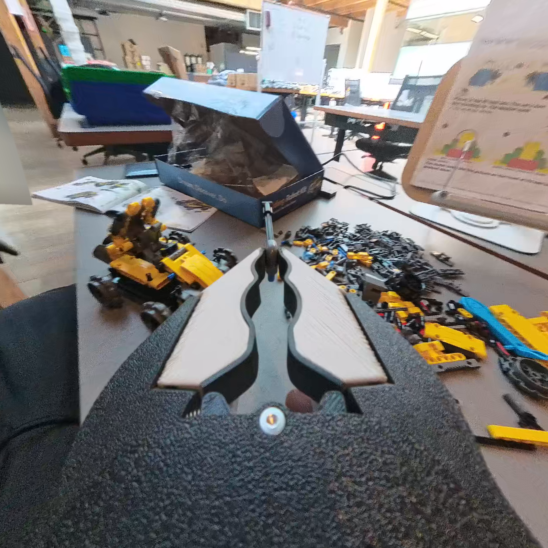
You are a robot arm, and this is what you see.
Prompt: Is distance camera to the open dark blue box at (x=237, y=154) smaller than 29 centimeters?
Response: No

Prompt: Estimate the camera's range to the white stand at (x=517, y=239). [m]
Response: 0.432 meters

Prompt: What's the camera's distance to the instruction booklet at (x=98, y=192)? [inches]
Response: 18.1 inches

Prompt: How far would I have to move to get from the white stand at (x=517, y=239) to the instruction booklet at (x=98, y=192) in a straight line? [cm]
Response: 81.5 centimeters

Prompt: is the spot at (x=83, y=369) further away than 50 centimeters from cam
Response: No

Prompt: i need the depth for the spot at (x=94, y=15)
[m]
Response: 4.661 meters

